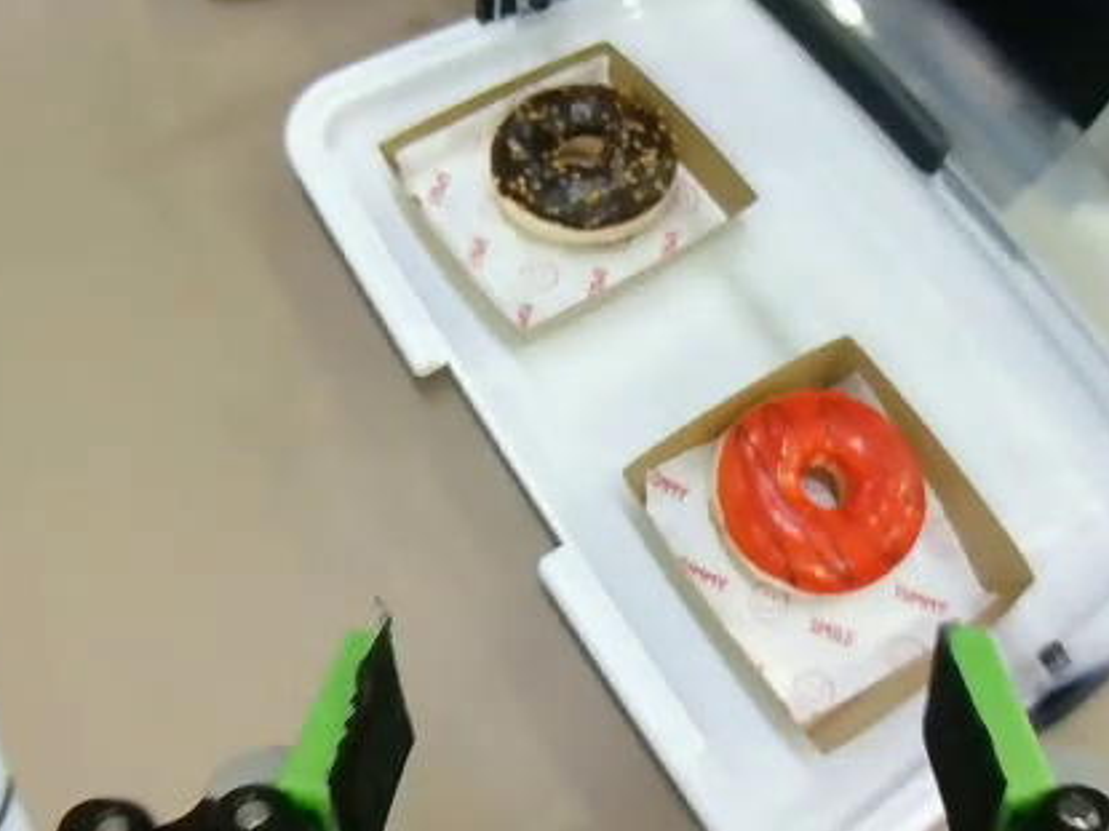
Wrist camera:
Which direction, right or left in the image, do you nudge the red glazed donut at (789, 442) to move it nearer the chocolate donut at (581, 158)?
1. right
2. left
2
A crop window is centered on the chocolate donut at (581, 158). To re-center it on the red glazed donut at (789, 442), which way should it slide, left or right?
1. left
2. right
2
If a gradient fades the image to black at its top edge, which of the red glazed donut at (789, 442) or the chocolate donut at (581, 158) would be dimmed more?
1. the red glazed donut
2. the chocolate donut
2
